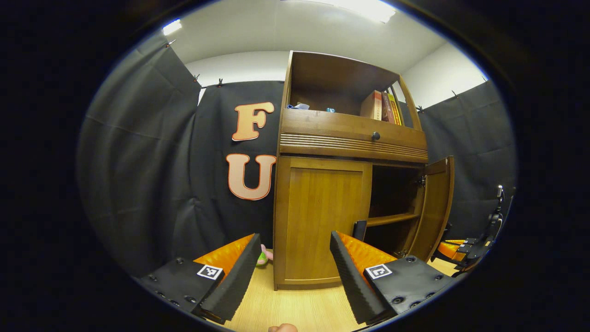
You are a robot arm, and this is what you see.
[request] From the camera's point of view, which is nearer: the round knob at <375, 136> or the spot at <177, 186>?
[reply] The round knob at <375, 136>.
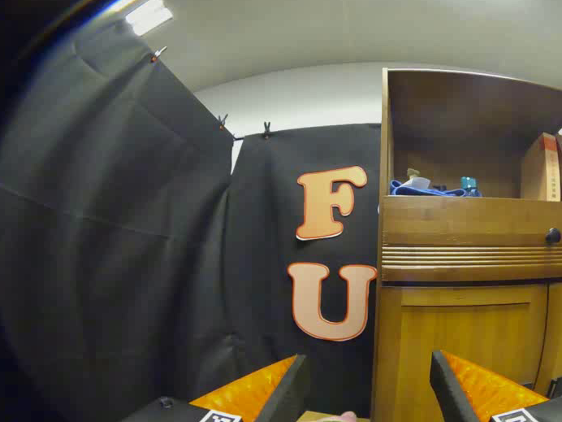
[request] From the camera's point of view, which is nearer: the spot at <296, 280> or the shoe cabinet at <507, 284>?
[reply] The shoe cabinet at <507, 284>.
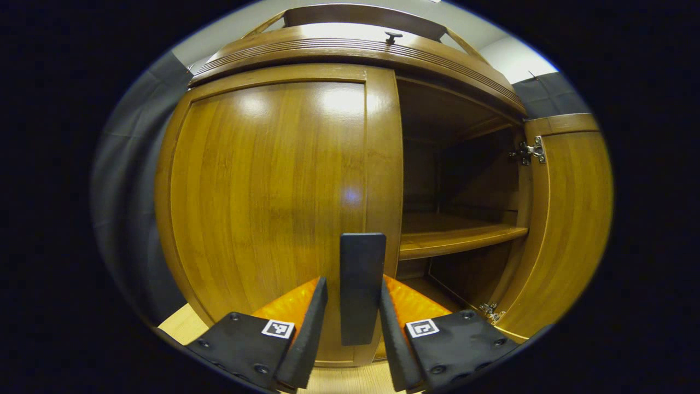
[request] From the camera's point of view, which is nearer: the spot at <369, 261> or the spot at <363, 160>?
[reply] The spot at <369, 261>.
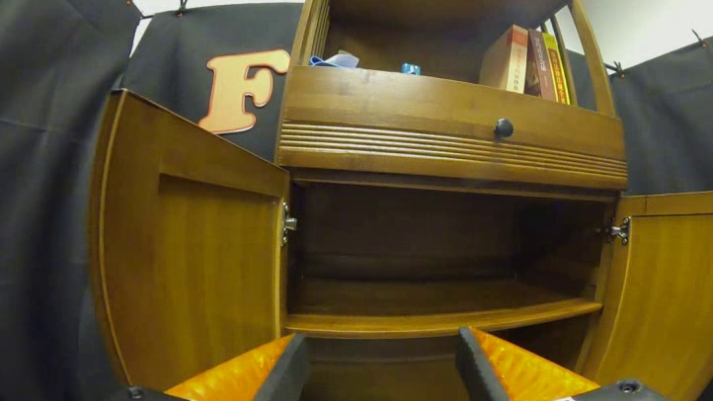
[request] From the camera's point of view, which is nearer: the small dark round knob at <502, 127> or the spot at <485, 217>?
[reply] The small dark round knob at <502, 127>.
